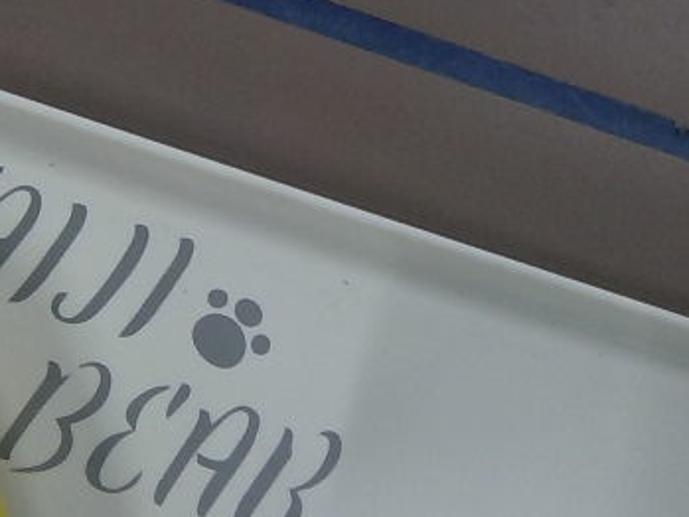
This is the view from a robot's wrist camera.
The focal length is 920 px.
The point at column 565, row 494 has a depth from the camera of 25.1cm.
The distance from the point at column 76, row 113 to the point at column 297, row 253 is 6.7cm.
As the crow flies, the point at column 506, row 117 to the point at column 459, row 119 is 1.3cm.
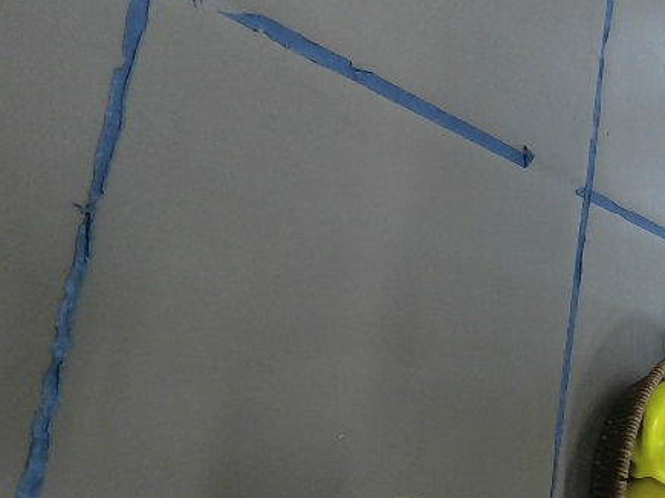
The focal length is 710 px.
The point at column 292, row 191 has a depth from the camera of 36.1cm.
The distance from the point at column 479, row 234 to the point at column 569, row 240 is 11.5cm.
As the crow flies, the point at column 509, row 471 to the point at column 153, row 445 is 28.1cm.
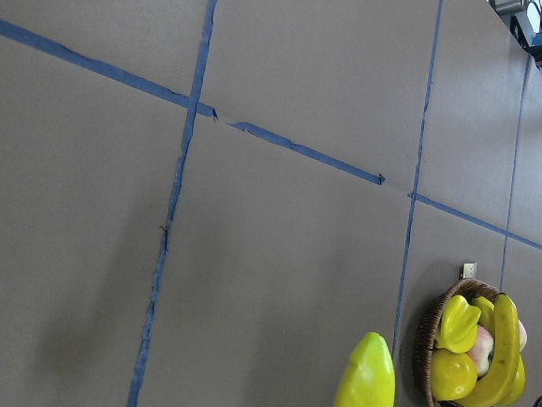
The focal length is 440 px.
The point at column 178, row 373 has a depth from the camera of 37.7cm.
The distance from the point at column 117, row 225 to the point at column 72, row 161 is 5.8cm.
As the crow flies, the point at column 493, row 171 to the point at column 130, row 224 is 74.5cm.
